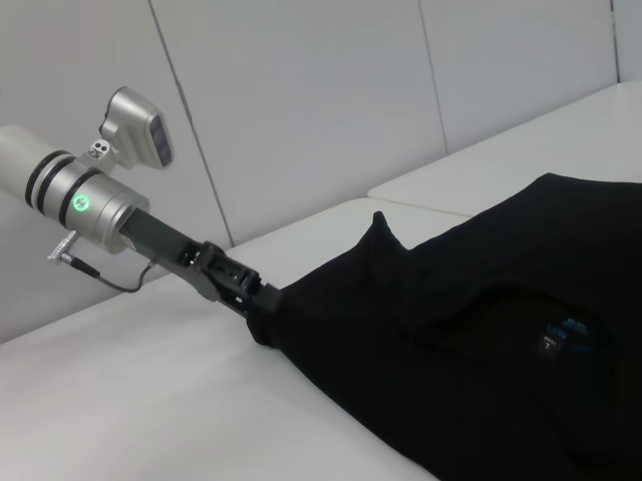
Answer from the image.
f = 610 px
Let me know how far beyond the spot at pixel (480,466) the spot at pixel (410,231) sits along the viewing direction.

Along the optical axis, the spot at pixel (410,231) is offset behind the spot at pixel (480,466) by 38.5 cm.

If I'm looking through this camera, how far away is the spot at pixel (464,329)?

Relative to the camera, the spot at pixel (464,329) sits at a depth of 45.9 cm.

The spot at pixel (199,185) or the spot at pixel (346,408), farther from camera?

Of the spot at pixel (199,185) and the spot at pixel (346,408), the more remote from the camera is the spot at pixel (199,185).

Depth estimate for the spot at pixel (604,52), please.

Along the camera's viewing axis, the spot at pixel (604,52) is 112.1 cm out.

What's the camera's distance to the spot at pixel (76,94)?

Relative to the camera, the spot at pixel (76,94) sits at a depth of 71.8 cm.

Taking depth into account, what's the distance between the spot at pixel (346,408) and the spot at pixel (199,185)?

The 3D distance between the spot at pixel (346,408) and the spot at pixel (199,185) comes to 47.6 cm.

